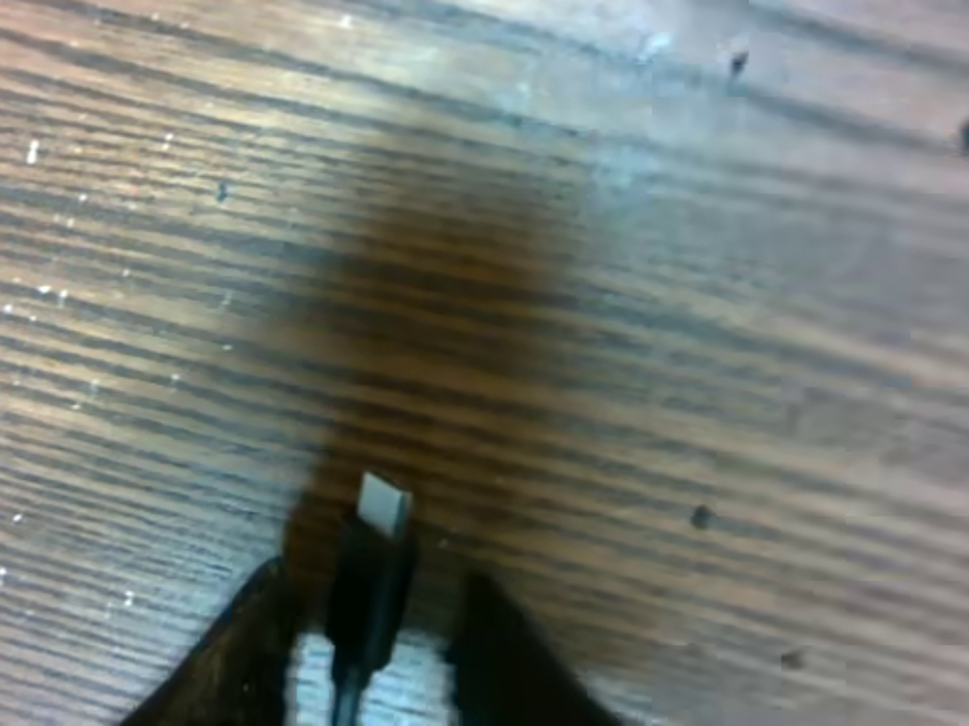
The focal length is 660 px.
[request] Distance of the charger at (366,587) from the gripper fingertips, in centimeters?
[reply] About 0.4 cm straight-line.
